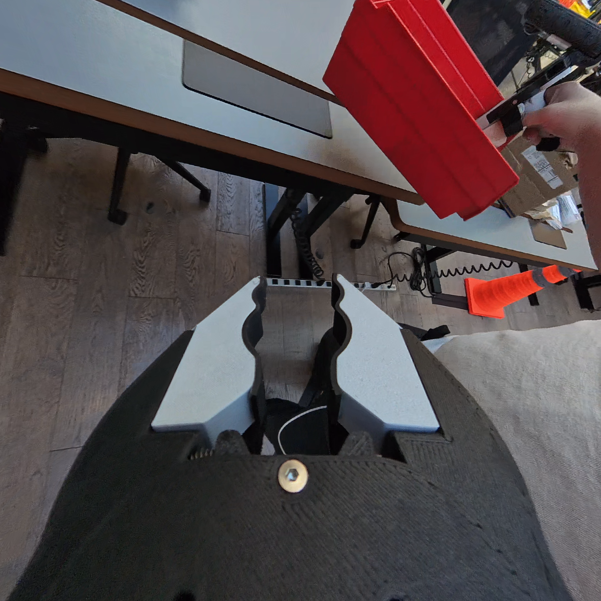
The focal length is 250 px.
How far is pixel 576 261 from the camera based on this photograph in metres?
1.065

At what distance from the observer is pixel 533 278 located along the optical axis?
1576 mm

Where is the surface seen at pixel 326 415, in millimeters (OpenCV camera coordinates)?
(45, 205, 447)

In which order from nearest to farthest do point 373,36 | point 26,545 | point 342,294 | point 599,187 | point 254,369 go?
point 254,369 < point 342,294 < point 373,36 < point 599,187 < point 26,545

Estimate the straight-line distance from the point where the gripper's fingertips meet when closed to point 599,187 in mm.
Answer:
477

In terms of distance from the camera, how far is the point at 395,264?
1716 mm

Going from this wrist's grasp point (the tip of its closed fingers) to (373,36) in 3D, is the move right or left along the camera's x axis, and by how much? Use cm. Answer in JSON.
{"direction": "right", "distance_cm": 9.3}

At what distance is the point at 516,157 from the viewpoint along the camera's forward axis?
810 mm

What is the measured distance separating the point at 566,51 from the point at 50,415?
149.1 cm

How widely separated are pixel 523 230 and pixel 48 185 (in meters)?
1.837

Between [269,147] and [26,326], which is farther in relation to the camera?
[26,326]

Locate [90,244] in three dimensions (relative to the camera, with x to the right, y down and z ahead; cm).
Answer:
(-84.1, -22.5, 100.9)

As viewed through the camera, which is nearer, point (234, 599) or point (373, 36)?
point (234, 599)

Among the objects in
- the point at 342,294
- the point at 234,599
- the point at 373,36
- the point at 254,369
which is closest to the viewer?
the point at 234,599

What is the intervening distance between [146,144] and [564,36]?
2.031 ft

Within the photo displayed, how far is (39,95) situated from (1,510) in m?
1.136

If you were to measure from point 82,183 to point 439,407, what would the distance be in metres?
1.455

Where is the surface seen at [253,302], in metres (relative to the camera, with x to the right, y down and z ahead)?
(-0.021, 0.001, 0.110)

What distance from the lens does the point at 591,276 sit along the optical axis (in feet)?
9.266

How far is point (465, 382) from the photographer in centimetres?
30.2

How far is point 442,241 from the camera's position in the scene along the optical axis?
853mm

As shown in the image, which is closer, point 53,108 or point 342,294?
point 342,294

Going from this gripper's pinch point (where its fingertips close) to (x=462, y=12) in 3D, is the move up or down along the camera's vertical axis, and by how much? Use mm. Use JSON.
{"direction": "up", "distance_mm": 1072}

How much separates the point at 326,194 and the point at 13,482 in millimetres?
1251

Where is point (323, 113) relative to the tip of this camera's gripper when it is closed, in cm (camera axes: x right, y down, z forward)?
(4.4, -34.1, 32.6)

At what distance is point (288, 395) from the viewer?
3.929 ft

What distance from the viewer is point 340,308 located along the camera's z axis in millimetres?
105
